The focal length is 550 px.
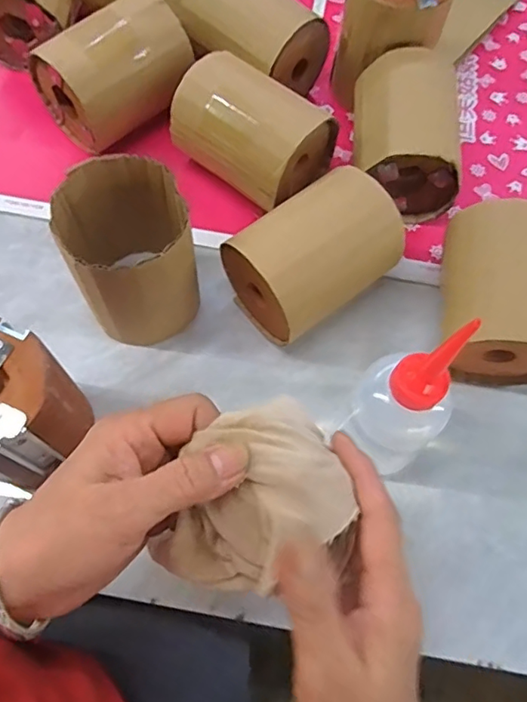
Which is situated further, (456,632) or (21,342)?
(456,632)

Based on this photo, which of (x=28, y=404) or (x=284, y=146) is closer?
(x=28, y=404)

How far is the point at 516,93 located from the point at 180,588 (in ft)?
1.793

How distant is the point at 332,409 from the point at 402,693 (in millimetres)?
201

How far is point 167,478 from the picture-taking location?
0.742 ft

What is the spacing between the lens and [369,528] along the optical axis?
24.4cm

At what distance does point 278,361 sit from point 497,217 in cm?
18.4

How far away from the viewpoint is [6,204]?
464 millimetres

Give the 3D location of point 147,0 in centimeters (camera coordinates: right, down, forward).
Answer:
(-9.4, -28.5, 44.6)

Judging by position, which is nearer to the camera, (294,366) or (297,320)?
(297,320)

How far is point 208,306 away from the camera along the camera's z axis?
435mm

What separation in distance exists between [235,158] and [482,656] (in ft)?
1.254

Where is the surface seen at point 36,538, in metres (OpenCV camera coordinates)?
(-0.090, 0.075, 0.219)

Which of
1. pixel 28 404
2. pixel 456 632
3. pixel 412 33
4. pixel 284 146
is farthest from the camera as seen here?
pixel 412 33

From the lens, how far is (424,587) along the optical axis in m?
0.360

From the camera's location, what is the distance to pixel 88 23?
44.2cm

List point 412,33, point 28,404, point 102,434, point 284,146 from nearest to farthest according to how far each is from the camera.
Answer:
point 102,434 → point 28,404 → point 284,146 → point 412,33

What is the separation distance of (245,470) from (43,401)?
0.414 feet

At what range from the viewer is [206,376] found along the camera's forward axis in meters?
0.410

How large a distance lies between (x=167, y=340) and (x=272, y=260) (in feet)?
0.376

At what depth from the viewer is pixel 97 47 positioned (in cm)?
42.7

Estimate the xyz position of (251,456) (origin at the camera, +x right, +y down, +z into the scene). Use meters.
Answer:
(-0.006, 0.047, 0.243)

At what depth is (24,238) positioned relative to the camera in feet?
1.483
